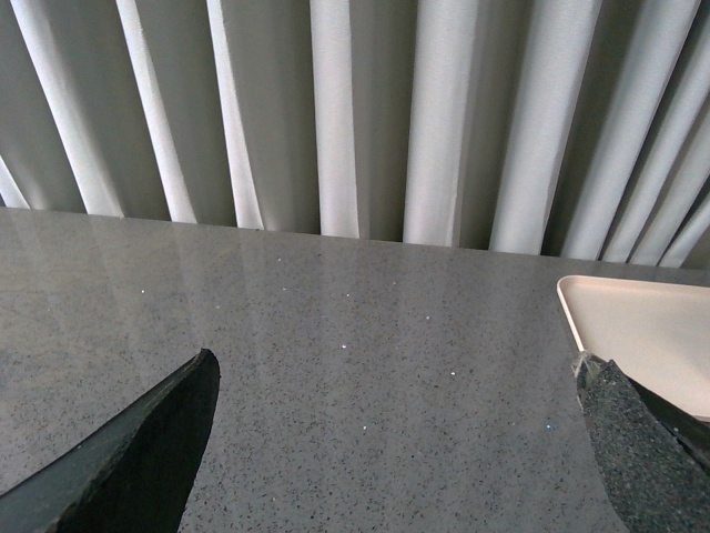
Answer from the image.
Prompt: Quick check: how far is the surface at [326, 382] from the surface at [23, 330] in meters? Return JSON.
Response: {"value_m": 0.359}

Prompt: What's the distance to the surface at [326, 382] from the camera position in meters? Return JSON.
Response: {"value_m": 0.430}

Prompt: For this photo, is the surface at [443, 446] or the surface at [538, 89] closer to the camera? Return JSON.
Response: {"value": "surface at [443, 446]"}

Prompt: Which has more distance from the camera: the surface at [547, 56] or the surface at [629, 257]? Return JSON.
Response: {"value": "surface at [629, 257]"}

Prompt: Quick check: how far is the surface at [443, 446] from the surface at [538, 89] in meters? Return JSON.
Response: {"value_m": 0.427}

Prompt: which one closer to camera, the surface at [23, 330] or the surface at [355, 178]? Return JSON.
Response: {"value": "surface at [23, 330]"}

